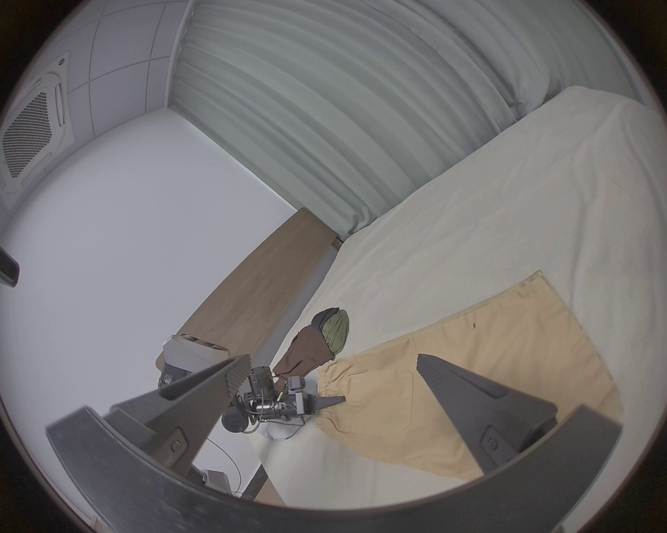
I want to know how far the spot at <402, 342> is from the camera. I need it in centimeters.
30.1 cm, roughly.
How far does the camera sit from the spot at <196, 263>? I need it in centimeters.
Maybe 93.8 cm.
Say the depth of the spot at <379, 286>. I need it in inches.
Somewhere near 24.0 in.
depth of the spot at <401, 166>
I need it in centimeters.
I'd say 100.0 cm.
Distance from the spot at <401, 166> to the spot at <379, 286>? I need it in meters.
Around 0.842 m.
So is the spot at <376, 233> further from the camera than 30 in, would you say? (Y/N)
Y
